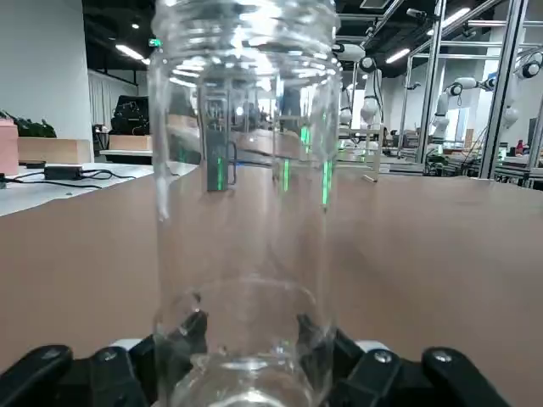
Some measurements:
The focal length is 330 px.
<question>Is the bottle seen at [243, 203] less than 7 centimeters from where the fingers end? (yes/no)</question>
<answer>no</answer>
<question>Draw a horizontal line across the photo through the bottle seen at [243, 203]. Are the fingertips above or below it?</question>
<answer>below</answer>
